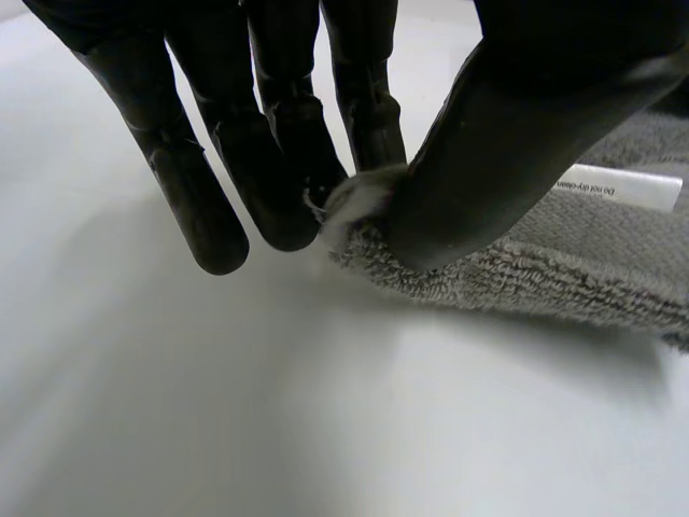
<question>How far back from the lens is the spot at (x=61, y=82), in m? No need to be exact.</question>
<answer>Around 0.23 meters</answer>
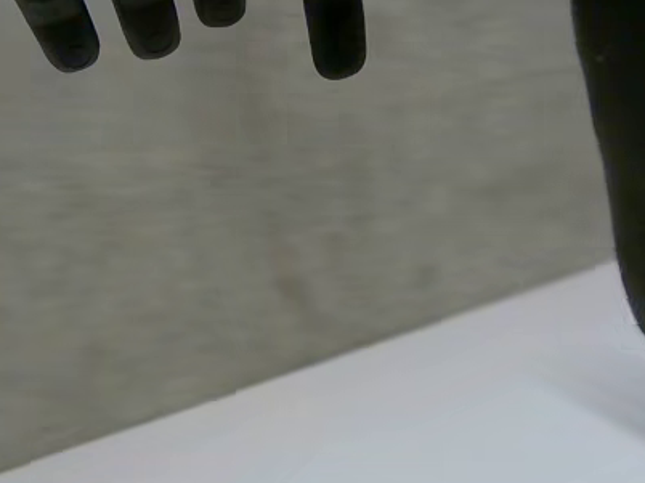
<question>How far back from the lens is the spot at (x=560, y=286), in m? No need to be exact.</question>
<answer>Around 0.88 meters</answer>
